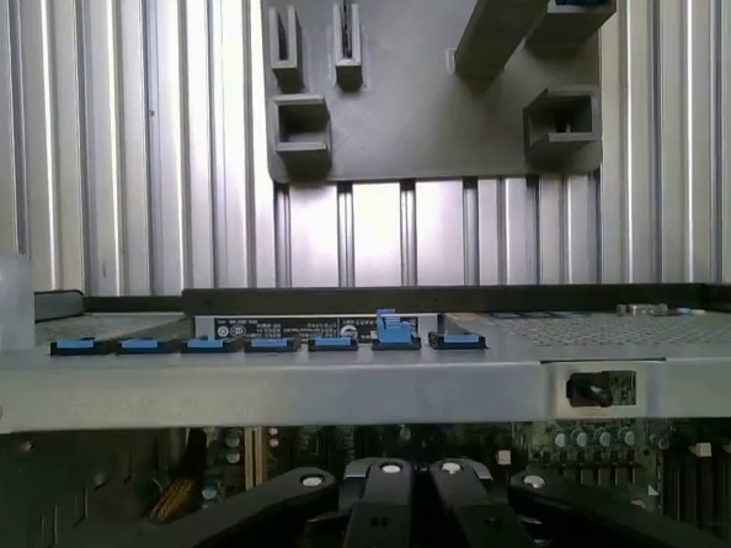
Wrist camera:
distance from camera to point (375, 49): 293 mm
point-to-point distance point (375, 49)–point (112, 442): 250 mm
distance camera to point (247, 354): 150 mm
